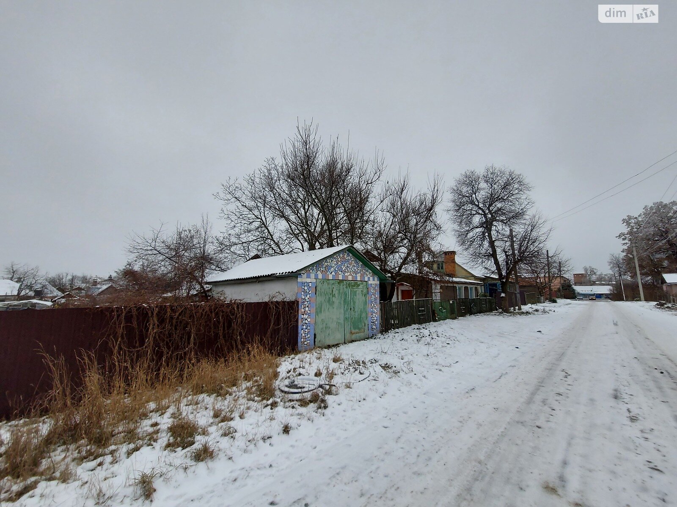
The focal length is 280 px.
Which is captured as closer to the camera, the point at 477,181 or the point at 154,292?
the point at 154,292

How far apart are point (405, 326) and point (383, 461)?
11580 mm

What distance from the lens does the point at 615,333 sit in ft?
38.8

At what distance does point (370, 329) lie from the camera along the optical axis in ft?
38.5

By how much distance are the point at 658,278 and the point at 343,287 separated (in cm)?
5851

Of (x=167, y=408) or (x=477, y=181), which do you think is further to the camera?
(x=477, y=181)

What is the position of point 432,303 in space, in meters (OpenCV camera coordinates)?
(5.58, 2.96, 16.66)

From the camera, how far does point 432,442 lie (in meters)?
3.48

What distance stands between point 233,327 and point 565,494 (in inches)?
266

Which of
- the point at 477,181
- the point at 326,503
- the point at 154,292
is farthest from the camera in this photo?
the point at 477,181

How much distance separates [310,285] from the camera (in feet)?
31.1

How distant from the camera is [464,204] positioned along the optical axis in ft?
82.5

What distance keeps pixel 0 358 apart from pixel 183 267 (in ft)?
34.4

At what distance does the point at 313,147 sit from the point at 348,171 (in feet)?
8.18

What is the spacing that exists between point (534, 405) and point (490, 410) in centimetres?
80

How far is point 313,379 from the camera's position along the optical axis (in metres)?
5.74

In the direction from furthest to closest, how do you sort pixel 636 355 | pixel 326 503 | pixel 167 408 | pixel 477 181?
pixel 477 181 > pixel 636 355 > pixel 167 408 > pixel 326 503

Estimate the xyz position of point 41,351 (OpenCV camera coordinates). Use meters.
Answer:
(-5.11, 1.69, 4.82)

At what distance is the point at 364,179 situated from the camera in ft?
58.1

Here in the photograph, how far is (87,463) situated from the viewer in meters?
3.12

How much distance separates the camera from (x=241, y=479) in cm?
285

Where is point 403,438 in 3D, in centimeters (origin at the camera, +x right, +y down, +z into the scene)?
(83, 238, 360)

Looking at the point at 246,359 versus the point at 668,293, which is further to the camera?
the point at 668,293
